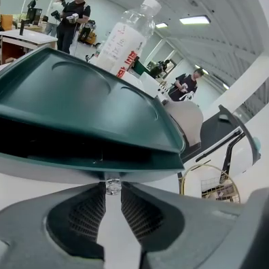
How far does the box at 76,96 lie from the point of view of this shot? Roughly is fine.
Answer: Maybe 0.09 meters.
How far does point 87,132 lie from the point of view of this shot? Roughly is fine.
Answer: Maybe 0.08 meters.
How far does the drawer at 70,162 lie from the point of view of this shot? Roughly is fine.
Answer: Maybe 0.11 meters.
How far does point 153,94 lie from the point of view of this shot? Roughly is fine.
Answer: Maybe 3.74 meters.
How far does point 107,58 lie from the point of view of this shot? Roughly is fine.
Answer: Maybe 0.15 meters.
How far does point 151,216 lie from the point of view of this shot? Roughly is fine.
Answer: Maybe 0.07 meters.
